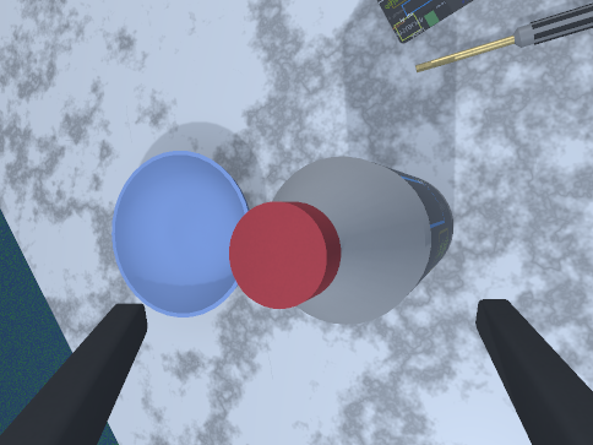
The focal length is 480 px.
From the camera, how far is the screwdriver seen at (542, 31)? Use a full sentence.
Answer:
The camera is separated from the screwdriver seen at (542, 31) by 268 millimetres.
Tell me the distance from the viewpoint to the bottle seen at (369, 231). Use a full sentence.
Answer:
The bottle seen at (369, 231) lies at roughly 158 millimetres from the camera.
With the surface at (262, 288) as zero, what's the depth of the surface at (353, 53)? Use a full sentence.
Answer:
Measured from the camera, the surface at (353, 53) sits behind the surface at (262, 288) by 186 millimetres.
What's the 3D distance the bowl seen at (178, 233) to the screwdriver seen at (542, 31)? Use a full sentence.
Answer:
A straight line from the bowl seen at (178, 233) to the screwdriver seen at (542, 31) would be 282 millimetres long.
So how far away from us is the bowl seen at (178, 233) in this picture? Use a full sentence.
Answer:
Seen from the camera, the bowl seen at (178, 233) lies at a depth of 377 millimetres.
Report the depth value at the surface at (536, 194). Use a full sentence.
Answer:
The depth at the surface at (536, 194) is 284 millimetres.
How far back from the lens is the surface at (146, 275)? Use a full sentence.
Answer:
The surface at (146, 275) lies at roughly 374 millimetres from the camera.
